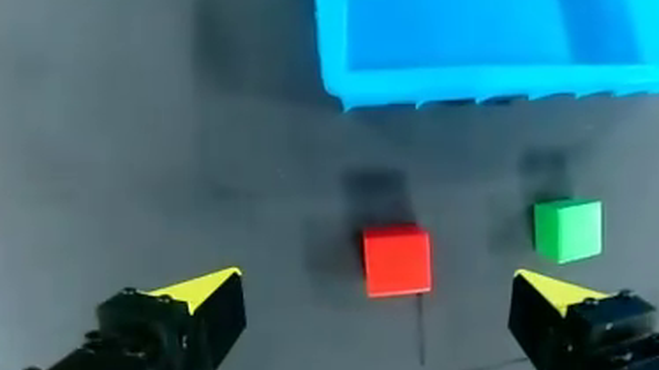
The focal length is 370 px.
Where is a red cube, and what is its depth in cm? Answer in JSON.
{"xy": [397, 251], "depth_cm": 16.5}
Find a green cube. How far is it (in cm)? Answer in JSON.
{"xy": [568, 224], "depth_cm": 17.0}
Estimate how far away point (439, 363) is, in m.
0.186
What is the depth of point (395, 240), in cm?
16.5
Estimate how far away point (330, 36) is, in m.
0.129
